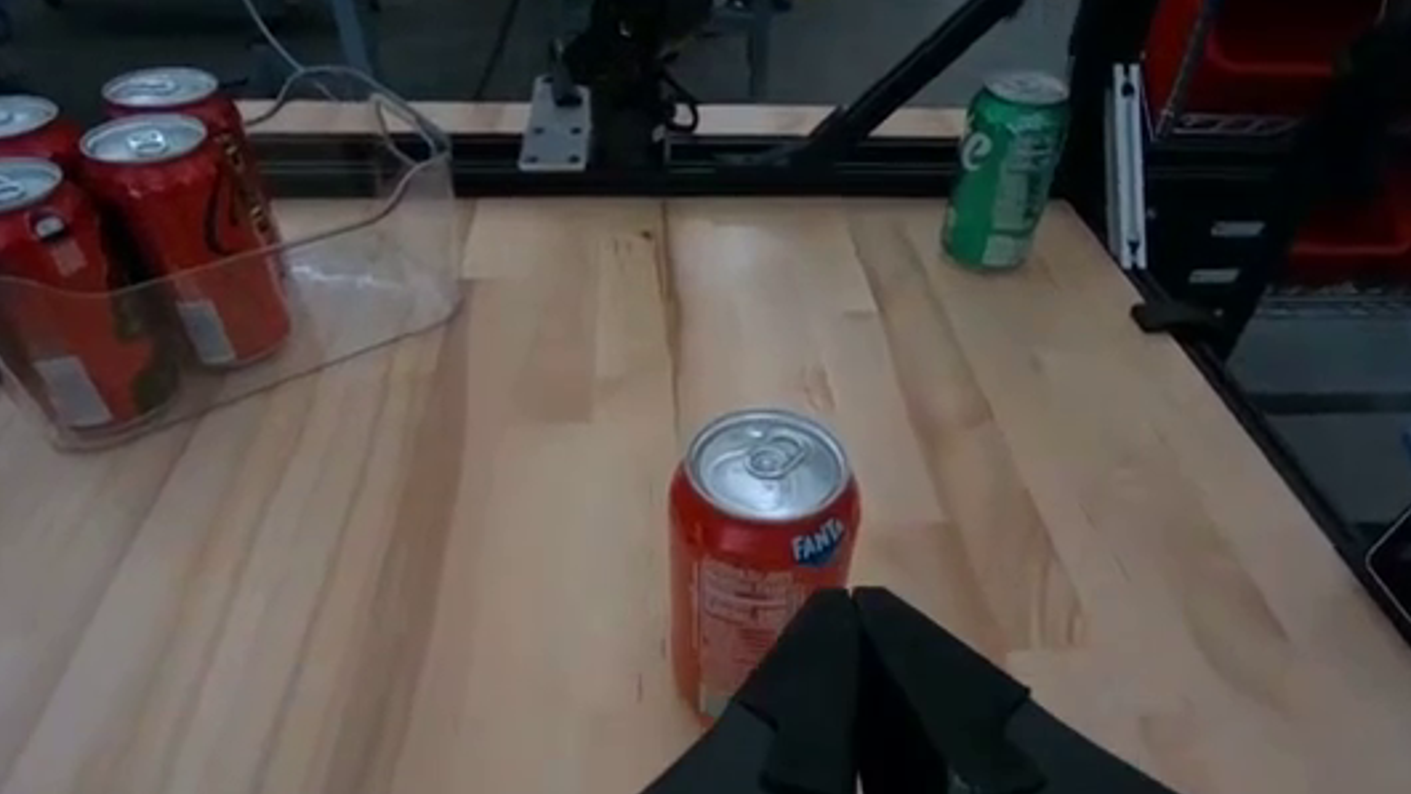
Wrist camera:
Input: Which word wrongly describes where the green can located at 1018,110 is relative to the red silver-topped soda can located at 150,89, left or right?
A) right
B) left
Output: B
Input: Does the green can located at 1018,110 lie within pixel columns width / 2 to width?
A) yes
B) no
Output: A
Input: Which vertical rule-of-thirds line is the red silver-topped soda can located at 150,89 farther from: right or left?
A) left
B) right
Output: B
